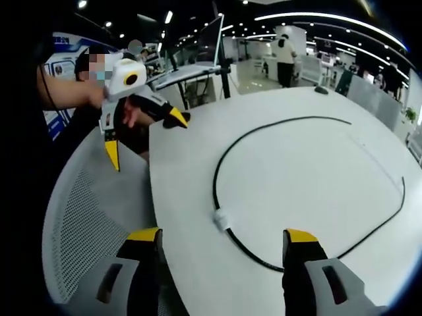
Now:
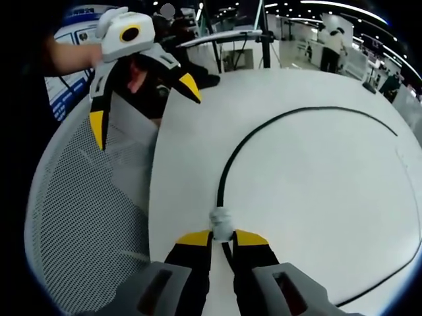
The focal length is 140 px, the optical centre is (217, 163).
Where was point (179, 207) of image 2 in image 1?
[184, 216]
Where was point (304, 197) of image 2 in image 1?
[274, 187]
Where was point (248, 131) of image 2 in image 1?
[223, 152]
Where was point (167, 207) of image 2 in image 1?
[173, 218]
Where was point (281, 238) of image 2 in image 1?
[266, 218]
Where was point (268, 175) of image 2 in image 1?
[244, 179]
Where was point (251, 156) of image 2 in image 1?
[229, 169]
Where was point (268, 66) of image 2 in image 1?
[228, 96]
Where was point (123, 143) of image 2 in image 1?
[123, 174]
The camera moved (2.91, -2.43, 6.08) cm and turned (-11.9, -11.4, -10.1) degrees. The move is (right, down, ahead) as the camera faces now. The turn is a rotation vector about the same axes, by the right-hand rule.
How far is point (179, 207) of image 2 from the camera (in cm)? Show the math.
Match in image 1: (184, 216)
Lens distortion: small
Corrected for the turn = (184, 216) rotated by (11.9, 11.4, 10.1) degrees = (208, 180)
Parallax in x = 208 - 179 = 29 px
Pixels from centre = 208 - 217 = -9 px
Depth = (focal length * move right - pixels from centre * move ahead) / parallax = (140 * 2.91 - (-9) * 6.08) / 29 = (407.4 - (-54.72)) / 29 = 462.12 / 29 = 15.9 cm
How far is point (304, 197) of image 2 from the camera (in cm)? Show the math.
Match in image 1: (274, 187)
Lens distortion: too large to triangulate
Estimated depth: about 14.6 cm
